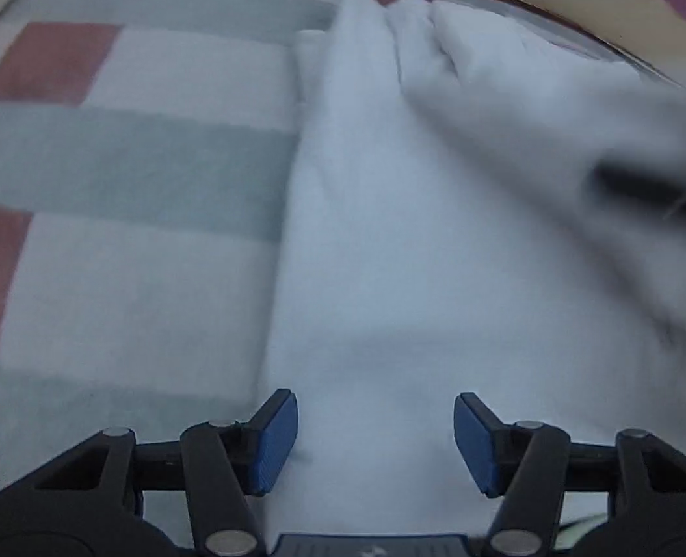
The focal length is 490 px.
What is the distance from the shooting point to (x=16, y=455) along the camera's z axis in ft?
0.44

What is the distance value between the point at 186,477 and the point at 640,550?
75 mm

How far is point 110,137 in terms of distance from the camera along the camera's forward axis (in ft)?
0.65

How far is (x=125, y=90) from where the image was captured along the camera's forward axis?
21.3cm

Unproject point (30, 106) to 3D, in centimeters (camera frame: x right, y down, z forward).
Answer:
(-15.6, -8.7, 19.4)

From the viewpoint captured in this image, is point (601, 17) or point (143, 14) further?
point (601, 17)

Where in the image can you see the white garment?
(398, 253)

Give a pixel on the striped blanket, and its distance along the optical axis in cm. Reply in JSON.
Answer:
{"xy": [105, 162], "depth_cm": 19.3}

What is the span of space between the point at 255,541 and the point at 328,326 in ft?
0.38

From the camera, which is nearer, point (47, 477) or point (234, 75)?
point (47, 477)

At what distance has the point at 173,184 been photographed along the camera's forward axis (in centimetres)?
19.7

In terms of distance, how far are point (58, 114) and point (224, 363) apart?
14.8 centimetres

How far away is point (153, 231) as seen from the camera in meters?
0.19

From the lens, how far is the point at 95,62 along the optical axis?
0.22 m

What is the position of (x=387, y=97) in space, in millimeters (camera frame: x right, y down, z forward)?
(22, -92, 234)

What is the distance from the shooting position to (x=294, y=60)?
0.25 meters

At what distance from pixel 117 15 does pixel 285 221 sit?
181 millimetres

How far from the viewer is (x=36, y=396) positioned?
145 millimetres
